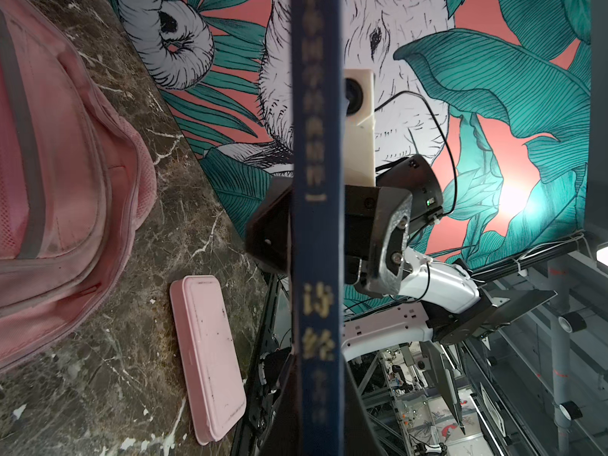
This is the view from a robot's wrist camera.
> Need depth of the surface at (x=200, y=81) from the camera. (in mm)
about 610 mm
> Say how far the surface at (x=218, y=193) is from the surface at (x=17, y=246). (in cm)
about 54.1 cm
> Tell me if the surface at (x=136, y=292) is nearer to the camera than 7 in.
nope
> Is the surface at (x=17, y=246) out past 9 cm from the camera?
yep
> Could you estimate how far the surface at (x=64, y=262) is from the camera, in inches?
about 8.5 in
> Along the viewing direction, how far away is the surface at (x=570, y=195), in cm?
about 70.8 cm
